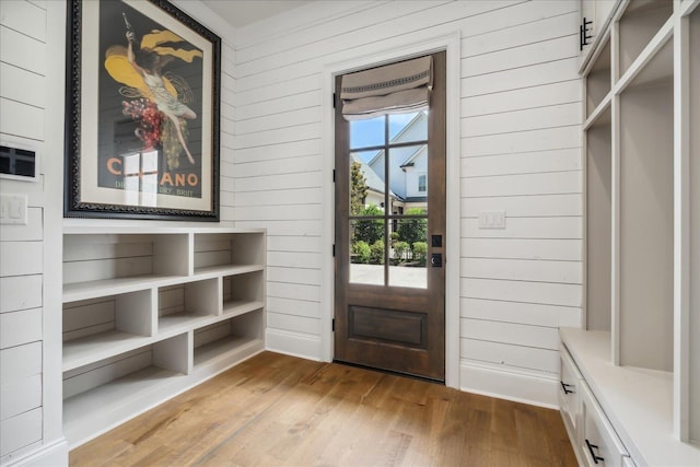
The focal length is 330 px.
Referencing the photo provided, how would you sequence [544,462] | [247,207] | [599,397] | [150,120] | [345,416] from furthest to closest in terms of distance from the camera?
[247,207], [150,120], [345,416], [544,462], [599,397]

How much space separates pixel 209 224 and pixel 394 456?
2171 millimetres

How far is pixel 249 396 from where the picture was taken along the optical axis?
2.09 metres

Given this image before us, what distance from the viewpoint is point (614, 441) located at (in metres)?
1.05

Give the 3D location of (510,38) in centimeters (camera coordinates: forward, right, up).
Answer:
(205, 101, 123)

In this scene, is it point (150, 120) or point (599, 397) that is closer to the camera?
point (599, 397)

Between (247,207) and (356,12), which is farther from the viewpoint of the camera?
(247,207)

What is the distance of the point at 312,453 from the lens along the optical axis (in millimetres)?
1558

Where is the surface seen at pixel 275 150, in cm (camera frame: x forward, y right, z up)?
(283, -65, 72)

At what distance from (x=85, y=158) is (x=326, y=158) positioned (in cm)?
153

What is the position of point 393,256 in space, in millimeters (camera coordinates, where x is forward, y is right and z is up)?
(2400, 319, -169)

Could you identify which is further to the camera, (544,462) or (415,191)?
(415,191)

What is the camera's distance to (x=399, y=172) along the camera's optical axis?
7.83 feet

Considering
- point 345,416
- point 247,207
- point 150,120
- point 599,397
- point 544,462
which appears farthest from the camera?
point 247,207

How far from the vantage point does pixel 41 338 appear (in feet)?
4.57

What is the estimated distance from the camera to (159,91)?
2.33m

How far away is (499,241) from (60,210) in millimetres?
2330

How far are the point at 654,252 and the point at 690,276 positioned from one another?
466mm

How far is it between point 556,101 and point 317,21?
1.89 meters

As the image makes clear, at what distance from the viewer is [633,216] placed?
53.1 inches

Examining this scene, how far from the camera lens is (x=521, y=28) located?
2.03 meters

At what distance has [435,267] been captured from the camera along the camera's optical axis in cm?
225

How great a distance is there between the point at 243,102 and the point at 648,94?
282 centimetres
